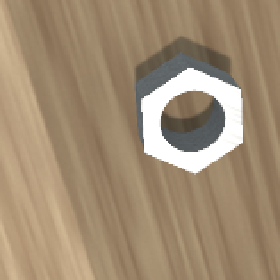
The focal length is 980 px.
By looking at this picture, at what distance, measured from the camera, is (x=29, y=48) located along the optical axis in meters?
0.19

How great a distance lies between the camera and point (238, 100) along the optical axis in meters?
0.19

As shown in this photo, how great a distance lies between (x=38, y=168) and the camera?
20.3 cm

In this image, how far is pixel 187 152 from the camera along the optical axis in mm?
195

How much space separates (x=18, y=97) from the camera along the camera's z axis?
19.7 centimetres
